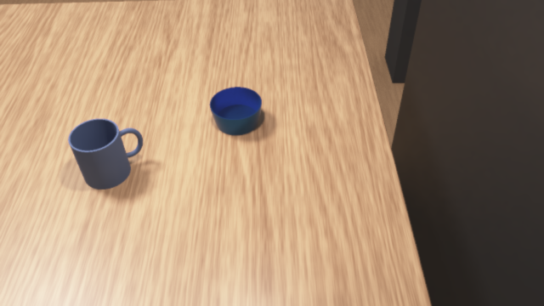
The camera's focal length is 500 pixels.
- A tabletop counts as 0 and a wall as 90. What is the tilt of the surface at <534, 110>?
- 90°
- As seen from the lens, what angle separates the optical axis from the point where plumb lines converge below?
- 45°
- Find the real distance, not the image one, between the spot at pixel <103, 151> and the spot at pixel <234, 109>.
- 30.5cm
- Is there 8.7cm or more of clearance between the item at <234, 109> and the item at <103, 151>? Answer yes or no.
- yes
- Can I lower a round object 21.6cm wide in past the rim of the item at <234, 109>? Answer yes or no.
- no
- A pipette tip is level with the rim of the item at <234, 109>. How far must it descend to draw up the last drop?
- 4.1cm
